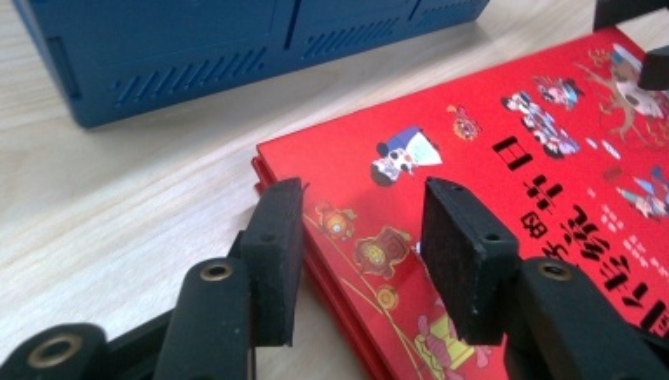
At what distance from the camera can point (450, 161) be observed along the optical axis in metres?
0.133

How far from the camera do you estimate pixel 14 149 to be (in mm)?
123

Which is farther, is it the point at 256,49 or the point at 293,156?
the point at 256,49

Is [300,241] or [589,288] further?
[300,241]

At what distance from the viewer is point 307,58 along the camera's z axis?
180 millimetres

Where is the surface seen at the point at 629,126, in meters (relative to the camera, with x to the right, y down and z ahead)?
(0.143, -0.031, 0.184)

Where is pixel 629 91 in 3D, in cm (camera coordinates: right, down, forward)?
(15.5, -5.2, 19.9)

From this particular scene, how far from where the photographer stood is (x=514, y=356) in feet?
0.228

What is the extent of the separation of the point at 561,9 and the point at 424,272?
33.3cm

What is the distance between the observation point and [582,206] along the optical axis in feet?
0.465

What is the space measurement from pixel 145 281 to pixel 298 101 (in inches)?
3.91

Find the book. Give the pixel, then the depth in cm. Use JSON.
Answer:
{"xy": [523, 150], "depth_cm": 15.2}

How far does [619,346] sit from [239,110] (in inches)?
5.73

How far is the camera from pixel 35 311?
0.340 feet

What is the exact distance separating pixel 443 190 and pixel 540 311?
0.038 metres

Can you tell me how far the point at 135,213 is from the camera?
0.125 metres

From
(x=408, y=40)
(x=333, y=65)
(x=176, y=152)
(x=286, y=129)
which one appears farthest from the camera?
(x=408, y=40)

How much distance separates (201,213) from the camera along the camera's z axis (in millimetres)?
133
